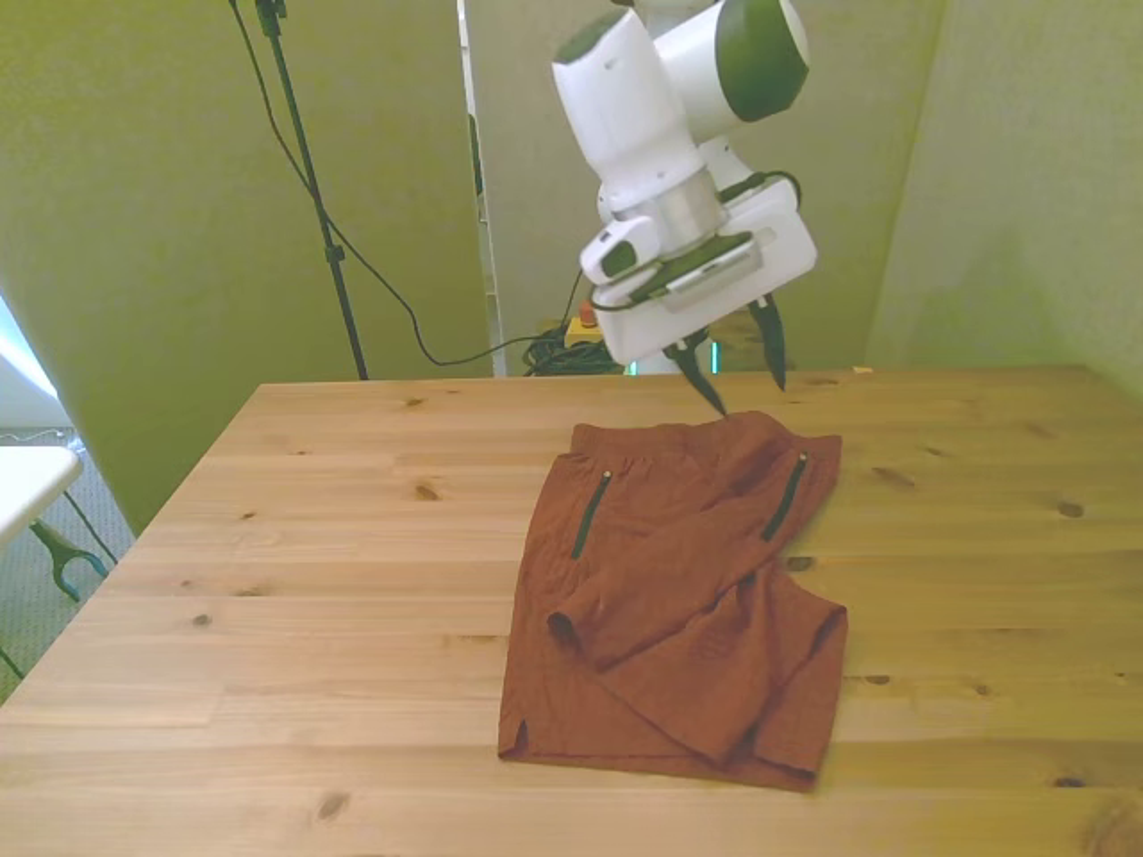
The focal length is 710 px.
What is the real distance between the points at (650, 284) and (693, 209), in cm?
7.2
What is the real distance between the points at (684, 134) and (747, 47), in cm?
7.8
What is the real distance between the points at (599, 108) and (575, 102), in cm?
2.1
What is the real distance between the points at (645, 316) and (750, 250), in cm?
10.5
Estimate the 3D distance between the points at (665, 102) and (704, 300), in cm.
16.5
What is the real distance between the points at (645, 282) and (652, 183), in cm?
8.2
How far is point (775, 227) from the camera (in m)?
0.598
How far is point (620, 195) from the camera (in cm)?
56.9
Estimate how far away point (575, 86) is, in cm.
53.0
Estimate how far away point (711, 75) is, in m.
0.562
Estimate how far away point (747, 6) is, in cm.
53.7
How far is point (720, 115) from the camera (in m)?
0.583
